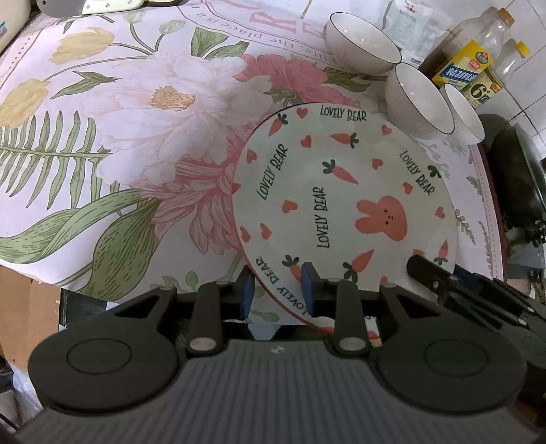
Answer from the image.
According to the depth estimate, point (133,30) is 24.3 cm from the camera.
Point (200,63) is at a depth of 25.5 cm.
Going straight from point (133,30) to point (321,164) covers 31.4 cm.
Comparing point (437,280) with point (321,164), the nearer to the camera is point (437,280).
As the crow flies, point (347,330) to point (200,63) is 30.1 cm.
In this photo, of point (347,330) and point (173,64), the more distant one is point (173,64).
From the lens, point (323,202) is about 20.9 cm away.
